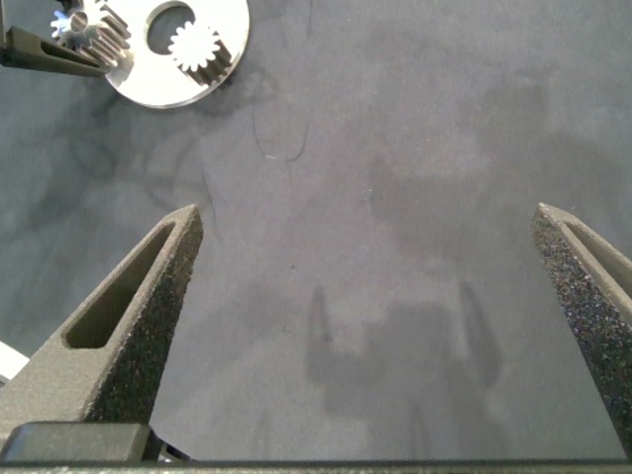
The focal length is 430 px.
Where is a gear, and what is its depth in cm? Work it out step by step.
Position in the image: (199, 53)
Opposite edges: (180, 69), (219, 37)
Span in pixels = sqrt((219 - 180)^2 + (69 - 37)^2) = 50 px
True span: about 3.7 cm
Distance = focal length * true span / span in pixels = 430 * 3.7 / 50 = 31.8 cm
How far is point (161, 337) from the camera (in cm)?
9.6
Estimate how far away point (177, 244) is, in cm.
10.4
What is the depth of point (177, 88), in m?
0.34
